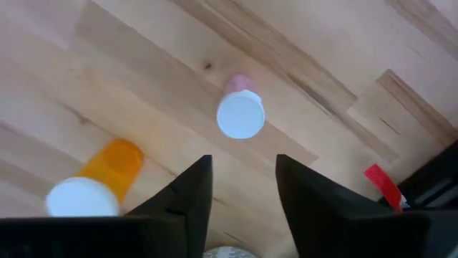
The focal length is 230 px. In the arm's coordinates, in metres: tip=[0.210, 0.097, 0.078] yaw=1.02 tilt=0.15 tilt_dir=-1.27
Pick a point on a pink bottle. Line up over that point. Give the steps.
Pink bottle: pixel (240, 109)
Where the gripper would land: (250, 140)
Offset right in the picture ≈ -0.007 m
Offset up in the picture ≈ 0.017 m
Picture right, in the arm's axes = (cos(yaw), sin(yaw)) = (cos(1.02), sin(1.02)) = (0.523, 0.852)
Picture up, in the arm's axes = (-sin(yaw), cos(yaw)) = (-0.852, 0.523)
Move = offset right * picture right + offset up * picture up = -0.007 * (0.523, 0.852) + 0.017 * (-0.852, 0.523) = (-0.018, 0.003) m
Goal = tip + move = (0.210, 0.097) + (-0.018, 0.003) = (0.192, 0.100) m
Length of the move = sqrt((-0.018)^2 + 0.003^2) = 0.018 m
Already lined up (within 0.02 m)? 0.018 < 0.02, so yes
